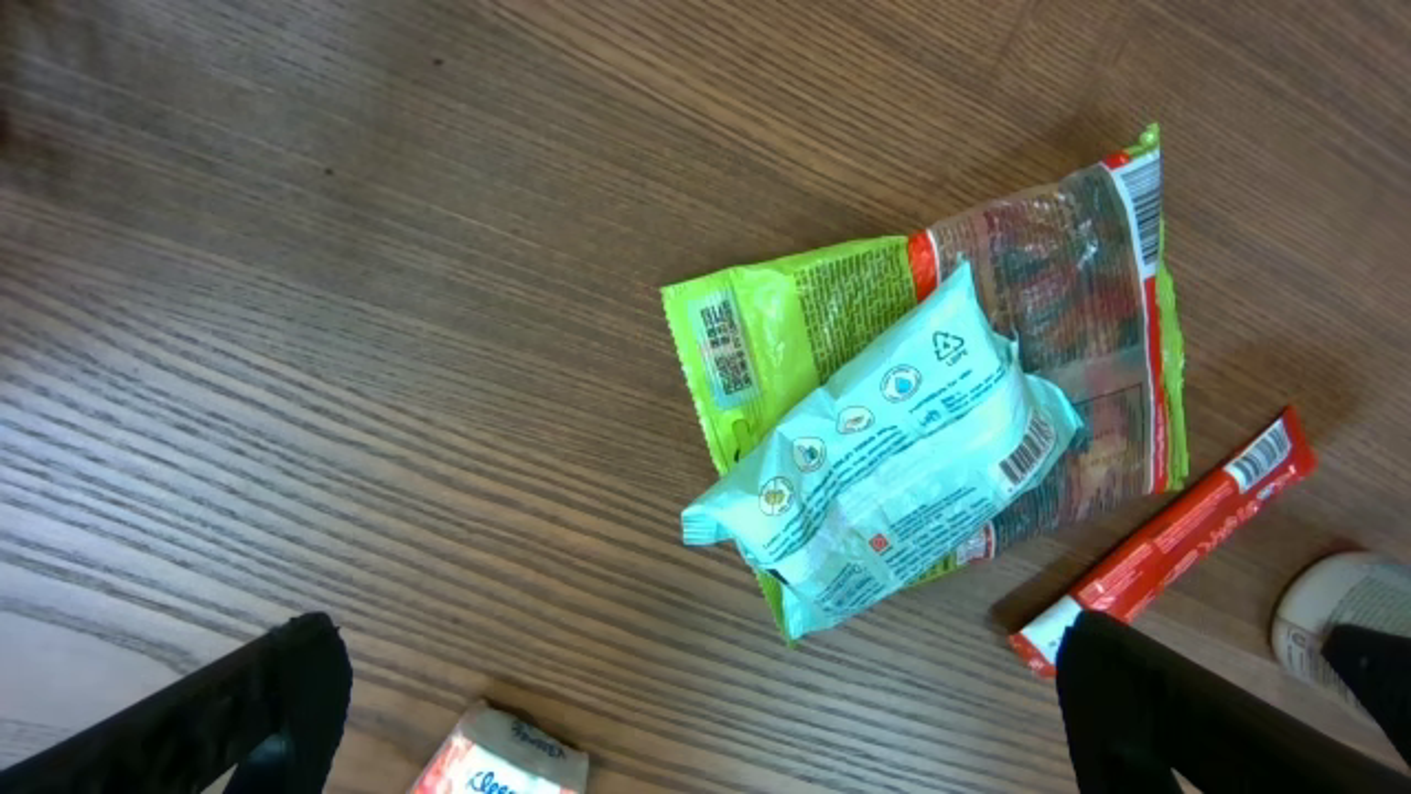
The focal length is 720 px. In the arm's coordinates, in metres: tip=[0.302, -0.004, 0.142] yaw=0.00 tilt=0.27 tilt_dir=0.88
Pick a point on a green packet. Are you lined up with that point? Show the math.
Green packet: pixel (772, 320)
Going straight down, the gripper lands at: (627, 384)
Offset right in the image ≈ 0.047 m
Offset up in the image ≈ 0.023 m
Image right, in the arm's axes = (cos(yaw), sin(yaw)) = (cos(0.00), sin(0.00)) = (1.000, 0.000)
Image up, in the arm's axes = (-sin(yaw), cos(yaw)) = (0.000, 1.000)
Move = offset right * image right + offset up * image up = 0.047 * (1.000, 0.000) + 0.023 * (0.000, 1.000) = (0.047, 0.023) m
New position = tip + move = (0.302, -0.004) + (0.047, 0.023) = (0.349, 0.019) m
Length of the move = sqrt(0.047^2 + 0.023^2) = 0.052 m
Lined up (within 0.02 m)? 0.052 >= 0.02, so no
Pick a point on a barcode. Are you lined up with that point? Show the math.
Barcode: pixel (1266, 453)
Going straight down, the gripper lands at: (627, 384)
Offset right in the image ≈ 0.264 m
Offset up in the image ≈ -0.036 m
Image right, in the arm's axes = (cos(yaw), sin(yaw)) = (cos(0.00), sin(0.00)) = (1.000, 0.000)
Image up, in the arm's axes = (-sin(yaw), cos(yaw)) = (0.000, 1.000)
Move = offset right * image right + offset up * image up = 0.264 * (1.000, 0.000) + (-0.036) * (0.000, 1.000) = (0.264, -0.036) m
New position = tip + move = (0.302, -0.004) + (0.264, -0.036) = (0.566, -0.040) m
Length of the move = sqrt(0.264^2 + (-0.036)^2) = 0.266 m
Lined up (within 0.02 m)? 0.266 >= 0.02, so no
